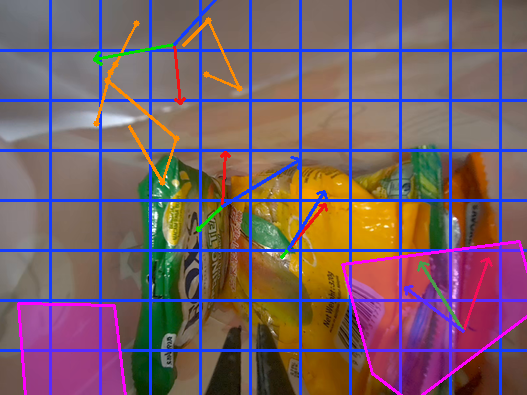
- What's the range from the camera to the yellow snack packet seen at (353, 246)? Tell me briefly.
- About 125 mm from the camera.
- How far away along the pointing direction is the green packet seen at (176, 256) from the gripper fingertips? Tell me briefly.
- Still 46 mm.
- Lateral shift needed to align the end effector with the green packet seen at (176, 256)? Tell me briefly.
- Roughly 41 mm to the left.
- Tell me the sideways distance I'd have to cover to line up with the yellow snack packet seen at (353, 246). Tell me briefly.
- Best guess: 61 mm to the right.
